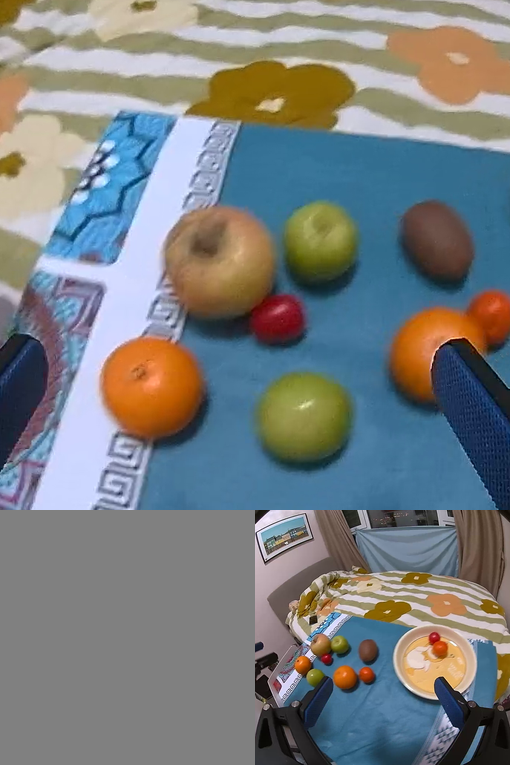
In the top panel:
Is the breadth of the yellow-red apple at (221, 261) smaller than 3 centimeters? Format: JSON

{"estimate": false}

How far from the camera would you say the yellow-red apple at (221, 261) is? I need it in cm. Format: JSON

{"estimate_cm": 26.8}

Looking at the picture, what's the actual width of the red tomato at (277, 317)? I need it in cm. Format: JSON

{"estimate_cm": 3.6}

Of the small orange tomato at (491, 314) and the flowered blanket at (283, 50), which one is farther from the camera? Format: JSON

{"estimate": "flowered blanket"}

